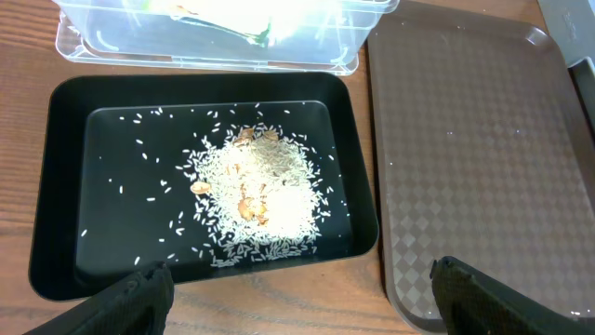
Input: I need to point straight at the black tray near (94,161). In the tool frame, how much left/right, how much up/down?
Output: left 19.2 centimetres, down 4.5 centimetres
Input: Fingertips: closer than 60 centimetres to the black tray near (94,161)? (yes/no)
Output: yes
